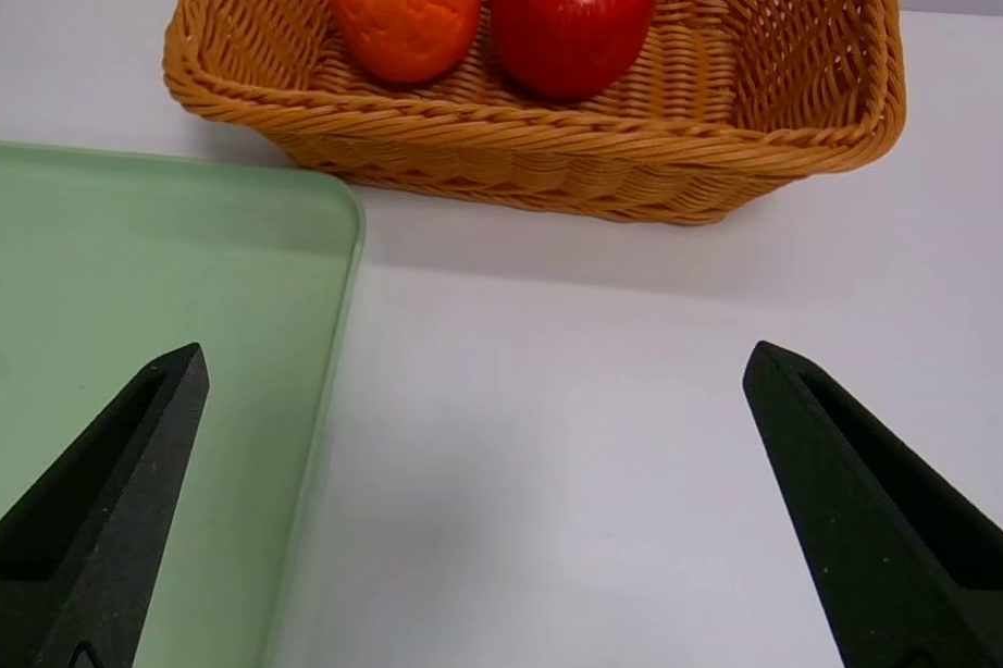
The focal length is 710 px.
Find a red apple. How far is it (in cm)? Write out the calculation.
Pixel: (568, 41)
Opposite edges: (496, 50), (640, 50)
Span in pixels = 640 - 496 = 144 px
True span ~ 6.7 cm
Distance = focal length * true span / span in pixels = 710 * 6.7 / 144 = 33.0 cm
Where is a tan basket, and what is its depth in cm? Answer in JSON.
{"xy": [757, 101], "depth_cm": 34.1}
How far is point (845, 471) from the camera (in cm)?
9.6
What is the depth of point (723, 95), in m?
0.361
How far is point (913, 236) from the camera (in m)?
0.357
